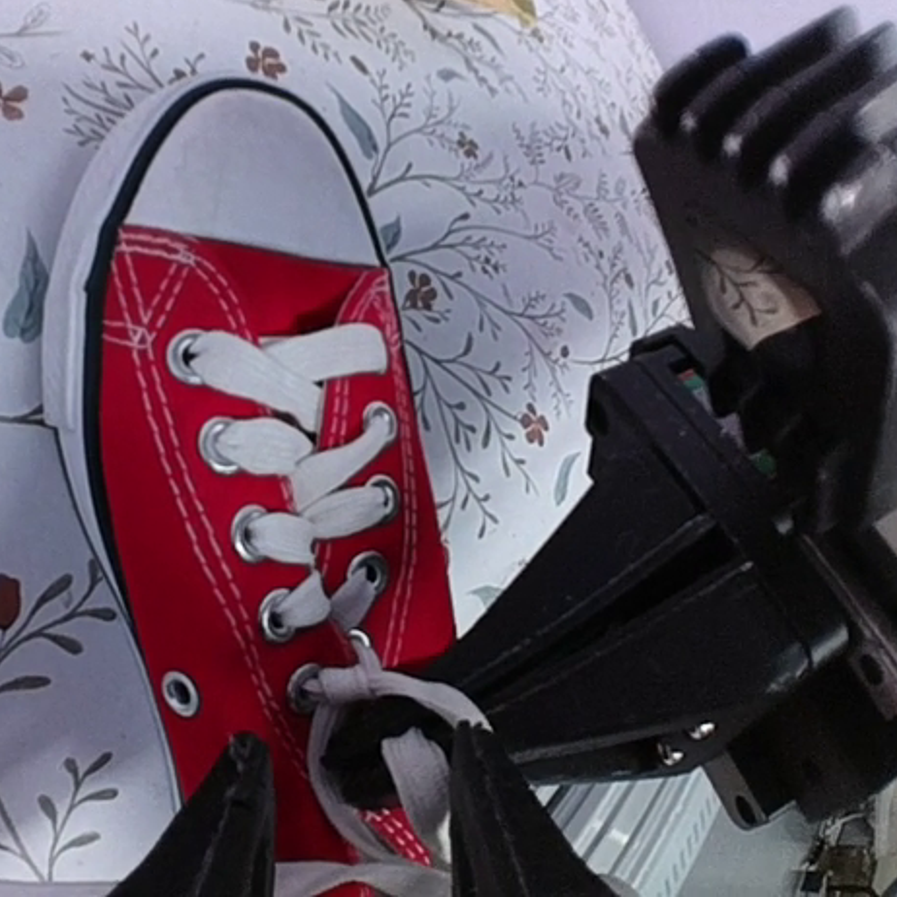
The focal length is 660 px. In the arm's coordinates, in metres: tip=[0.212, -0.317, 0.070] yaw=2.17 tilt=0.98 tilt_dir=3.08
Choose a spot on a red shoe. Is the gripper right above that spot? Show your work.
Red shoe: at (226, 383)
Where the gripper would land: (175, 701)
Error right in the image ~ -0.015 m (measured in the arm's xy plane; from this camera angle, the point appears right of the landing spot)
Error up in the image ~ 0.061 m
Image right, in the arm's axes = (cos(yaw), sin(yaw)) = (cos(2.17), sin(2.17)) = (-0.564, 0.826)
Image up, in the arm's axes = (-sin(yaw), cos(yaw)) = (-0.826, -0.564)
Move = error right * image right + error up * image up = -0.015 * (-0.564, 0.826) + 0.061 * (-0.826, -0.564) = (-0.042, -0.047) m
Goal = tip + move = (0.212, -0.317) + (-0.042, -0.047) = (0.170, -0.364) m
Distance to move = sqrt((-0.042)**2 + (-0.047)**2) = 0.063 m
Lined up (within 0.02 m)? 0.063 >= 0.02, so no
